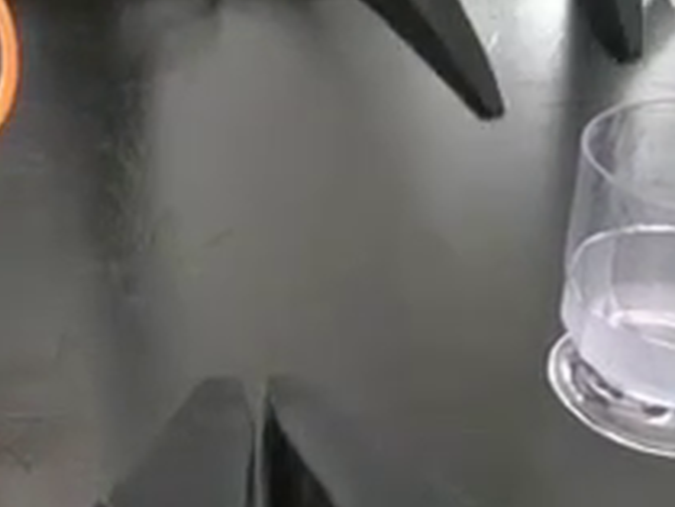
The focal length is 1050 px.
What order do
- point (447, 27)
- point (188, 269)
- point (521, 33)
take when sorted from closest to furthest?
point (447, 27)
point (188, 269)
point (521, 33)

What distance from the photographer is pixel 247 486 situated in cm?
7.9

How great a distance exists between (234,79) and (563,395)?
0.261 m

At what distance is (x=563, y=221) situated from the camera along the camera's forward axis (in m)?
0.435

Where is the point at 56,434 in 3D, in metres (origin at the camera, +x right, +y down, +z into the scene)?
(-0.085, 0.055, 0.308)

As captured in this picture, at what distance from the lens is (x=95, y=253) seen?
390mm

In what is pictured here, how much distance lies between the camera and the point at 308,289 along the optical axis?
0.382 metres

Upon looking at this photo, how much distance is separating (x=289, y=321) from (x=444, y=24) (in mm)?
124

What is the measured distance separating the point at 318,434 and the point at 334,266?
30.6 centimetres

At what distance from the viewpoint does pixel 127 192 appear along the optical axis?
1.414ft

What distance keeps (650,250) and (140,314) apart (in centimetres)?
16.5

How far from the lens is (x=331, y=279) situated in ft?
1.271

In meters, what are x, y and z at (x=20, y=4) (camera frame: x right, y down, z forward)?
(-0.188, -0.148, 0.600)

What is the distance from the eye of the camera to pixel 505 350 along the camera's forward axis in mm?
361

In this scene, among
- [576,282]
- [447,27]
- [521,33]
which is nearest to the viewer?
[447,27]

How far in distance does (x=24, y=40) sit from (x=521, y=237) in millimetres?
299

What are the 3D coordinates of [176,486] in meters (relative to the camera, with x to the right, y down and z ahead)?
(-0.012, 0.017, 0.077)

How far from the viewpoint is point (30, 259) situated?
1.261 feet

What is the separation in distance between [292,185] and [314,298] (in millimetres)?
80

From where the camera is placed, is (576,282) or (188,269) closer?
(576,282)

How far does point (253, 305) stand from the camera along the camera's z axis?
0.372 m

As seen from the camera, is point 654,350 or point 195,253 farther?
point 195,253
